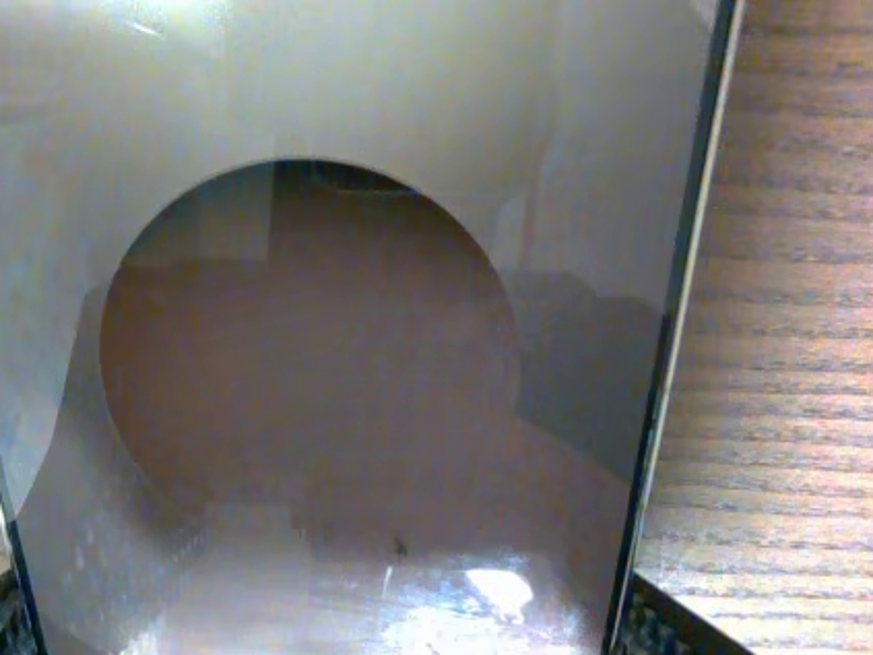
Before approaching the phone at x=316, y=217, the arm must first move 0.1 centimeters left and 5.6 centimeters up.
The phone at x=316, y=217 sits 6.8 centimeters from the camera.
